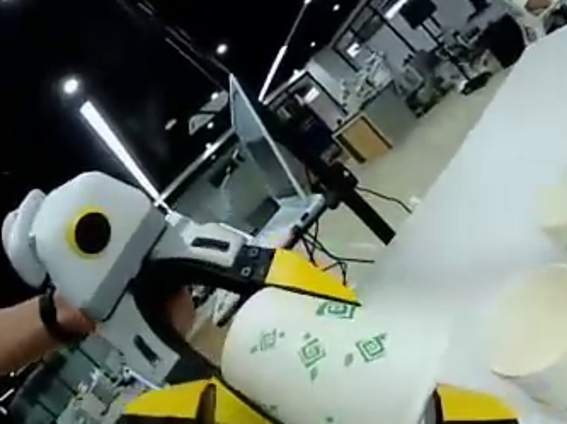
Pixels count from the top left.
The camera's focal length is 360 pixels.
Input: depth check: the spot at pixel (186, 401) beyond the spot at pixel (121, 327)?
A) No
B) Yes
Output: A
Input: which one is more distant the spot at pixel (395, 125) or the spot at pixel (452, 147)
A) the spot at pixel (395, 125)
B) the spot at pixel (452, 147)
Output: A
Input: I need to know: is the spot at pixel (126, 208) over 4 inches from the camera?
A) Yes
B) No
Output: A
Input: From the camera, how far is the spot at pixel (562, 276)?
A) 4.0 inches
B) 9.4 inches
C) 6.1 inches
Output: C
